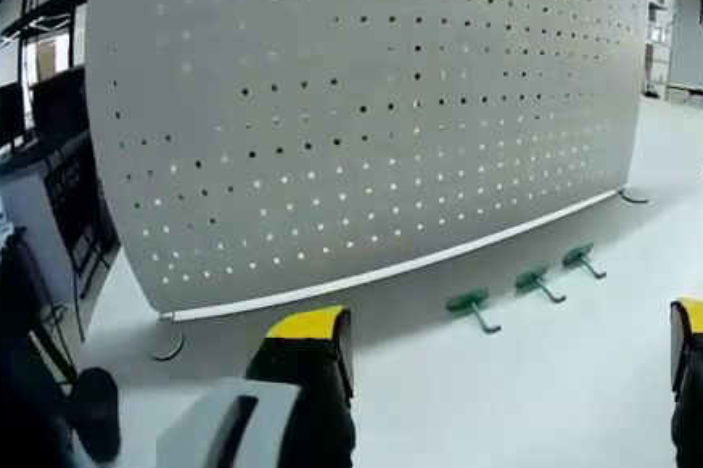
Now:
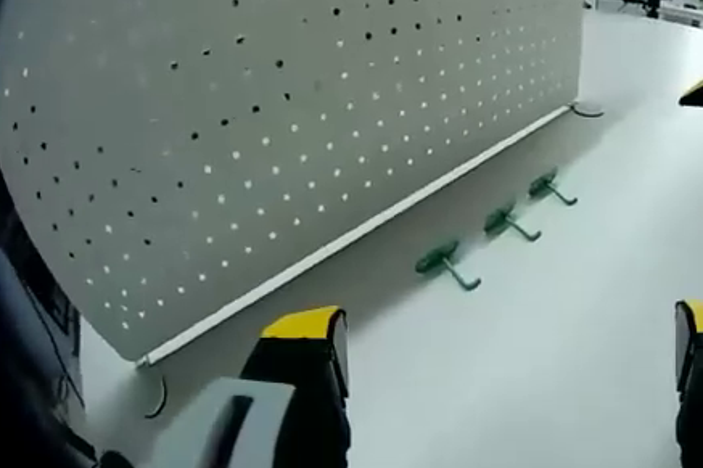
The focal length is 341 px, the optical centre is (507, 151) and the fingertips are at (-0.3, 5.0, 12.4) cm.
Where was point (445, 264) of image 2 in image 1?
[473, 308]
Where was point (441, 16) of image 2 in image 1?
[506, 94]
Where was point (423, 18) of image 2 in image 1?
[490, 93]
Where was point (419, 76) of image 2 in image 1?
[480, 143]
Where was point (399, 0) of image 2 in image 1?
[471, 74]
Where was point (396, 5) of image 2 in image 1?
[467, 78]
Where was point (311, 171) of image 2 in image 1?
[372, 204]
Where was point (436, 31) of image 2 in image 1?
[500, 106]
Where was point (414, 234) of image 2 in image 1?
[450, 279]
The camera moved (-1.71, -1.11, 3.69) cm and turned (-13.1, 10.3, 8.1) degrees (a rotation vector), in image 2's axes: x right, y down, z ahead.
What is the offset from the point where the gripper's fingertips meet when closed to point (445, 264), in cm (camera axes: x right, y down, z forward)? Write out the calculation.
In image 1: (473, 308)
Lens distortion: too large to triangulate
Estimated depth ≈ 27.6 cm
Right of the camera ≈ -5.3 cm
Down from the camera ≈ 9.6 cm
Offset = (right, down, depth) - fingertips = (-5.3, 9.6, 27.6) - (-0.3, 5.0, 12.4) = (-5.0, 4.6, 15.2) cm
If I closed now, would that point be between the fingertips? no
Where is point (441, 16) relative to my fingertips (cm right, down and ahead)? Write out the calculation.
In image 1: (506, 94)
Lens distortion: too large to triangulate
Estimated depth ≈ 30.0 cm
Right of the camera ≈ -6.3 cm
Down from the camera ≈ -12.7 cm
Offset = (right, down, depth) - fingertips = (-6.3, -12.7, 30.0) - (-0.3, 5.0, 12.4) = (-6.0, -17.7, 17.6) cm
If I closed now, would that point be between the fingertips? no
